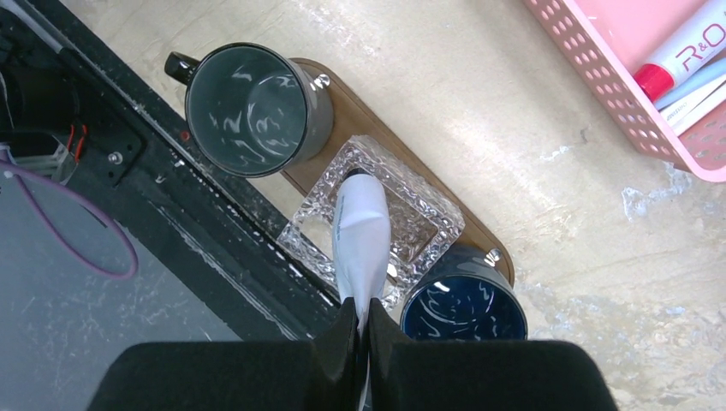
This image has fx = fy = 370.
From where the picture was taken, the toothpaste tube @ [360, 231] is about 17cm away.
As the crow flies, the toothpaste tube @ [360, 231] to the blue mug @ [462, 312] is 20cm.
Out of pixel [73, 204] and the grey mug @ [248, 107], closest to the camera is the grey mug @ [248, 107].
